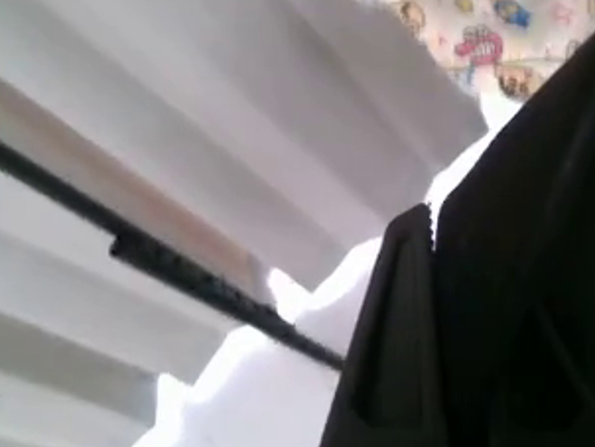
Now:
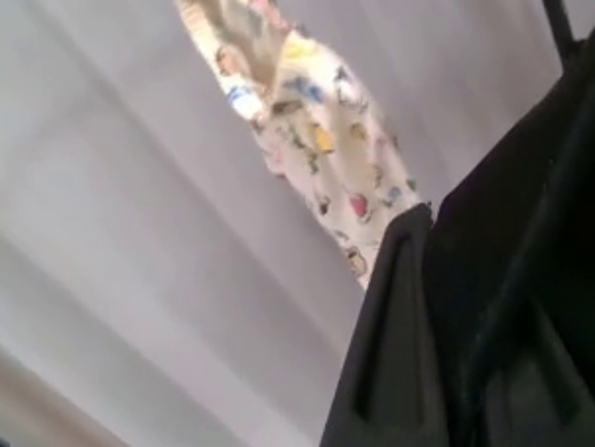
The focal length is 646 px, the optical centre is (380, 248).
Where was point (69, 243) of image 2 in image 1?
out of view
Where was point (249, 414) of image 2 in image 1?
[295, 172]
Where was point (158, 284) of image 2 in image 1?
[195, 40]
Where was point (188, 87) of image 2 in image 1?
out of view
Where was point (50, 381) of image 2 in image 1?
[101, 141]
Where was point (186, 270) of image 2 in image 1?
[222, 24]
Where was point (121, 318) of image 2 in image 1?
[161, 76]
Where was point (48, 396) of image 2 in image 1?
[101, 156]
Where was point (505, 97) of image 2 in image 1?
out of view
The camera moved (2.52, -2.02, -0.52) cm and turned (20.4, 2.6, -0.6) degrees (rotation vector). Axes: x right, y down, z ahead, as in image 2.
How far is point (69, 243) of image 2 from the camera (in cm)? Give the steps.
Match in image 1: out of view, so can't triangulate
Depth by eye ≈ 92.5 cm
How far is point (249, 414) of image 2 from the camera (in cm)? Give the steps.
Match in image 1: (295, 172)
Lens distortion: small
Without the rotation = (295, 172) rotated by (-20.4, -2.6, 0.6) degrees = (262, 405)
Disparity in x = 262 - 249 = 13 px
Pixels from centre = 262 - 380 = -118 px
Depth = (focal length * move right - pixels from centre * move ahead) / disparity = (646 * 2.52 - (-118) * (-0.52)) / 13 = (1627.92 - 61.36) / 13 = 1566.56 / 13 = 120.5 cm
